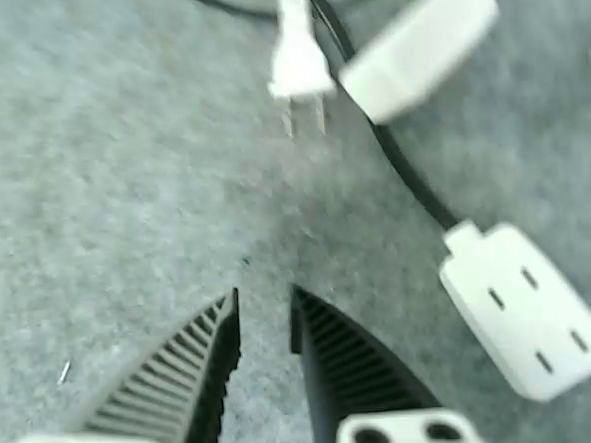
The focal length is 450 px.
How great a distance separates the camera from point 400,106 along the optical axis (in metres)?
0.121

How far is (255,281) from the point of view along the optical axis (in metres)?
0.143

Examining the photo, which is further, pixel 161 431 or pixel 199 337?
pixel 199 337

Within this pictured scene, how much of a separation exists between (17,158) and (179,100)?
59 mm

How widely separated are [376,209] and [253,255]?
0.041 meters

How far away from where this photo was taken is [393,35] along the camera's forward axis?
0.117 m

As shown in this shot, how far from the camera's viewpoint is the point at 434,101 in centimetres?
14.3

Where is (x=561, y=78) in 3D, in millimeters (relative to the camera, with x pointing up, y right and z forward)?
(44, 81, 141)

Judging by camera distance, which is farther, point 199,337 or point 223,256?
point 223,256

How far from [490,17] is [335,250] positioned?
0.246 feet

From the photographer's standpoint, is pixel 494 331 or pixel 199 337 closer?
pixel 199 337

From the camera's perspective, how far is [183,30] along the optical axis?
5.74 inches

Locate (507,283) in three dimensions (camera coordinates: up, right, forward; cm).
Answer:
(-1.7, 5.7, 12.5)

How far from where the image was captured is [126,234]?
0.481 feet

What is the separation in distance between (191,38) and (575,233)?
134 mm

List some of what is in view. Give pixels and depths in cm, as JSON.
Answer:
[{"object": "loose white two-prong plug", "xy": [298, 69], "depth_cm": 13.4}]

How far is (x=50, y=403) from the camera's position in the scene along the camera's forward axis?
0.144 metres

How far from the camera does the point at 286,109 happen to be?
0.145 m
